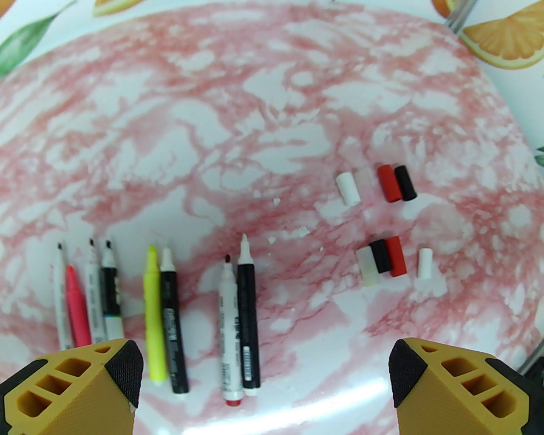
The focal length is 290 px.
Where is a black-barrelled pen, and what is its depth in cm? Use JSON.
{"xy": [247, 319], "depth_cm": 22.0}
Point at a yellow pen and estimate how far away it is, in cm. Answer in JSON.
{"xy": [154, 314], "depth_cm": 21.4}
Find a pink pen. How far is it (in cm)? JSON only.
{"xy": [79, 309], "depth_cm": 20.6}
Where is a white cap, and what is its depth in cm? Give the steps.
Location: (348, 189)
Edge pixels: (342, 172), (353, 205)
Size in pixels = √((353 − 342)² + (205 − 172)²) = 35 px
Physical size ≈ 3.3 cm
Depth = focal length × physical size ÷ size in pixels = 290 × 3.3 ÷ 35 = 27.3 cm
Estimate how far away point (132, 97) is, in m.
0.295
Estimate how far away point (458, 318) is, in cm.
24.7
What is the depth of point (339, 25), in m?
0.376
